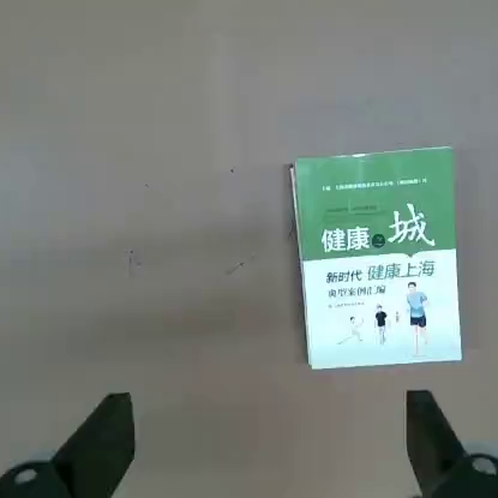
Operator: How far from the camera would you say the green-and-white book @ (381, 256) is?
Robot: around 0.519 metres
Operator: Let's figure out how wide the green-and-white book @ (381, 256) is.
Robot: around 0.176 metres
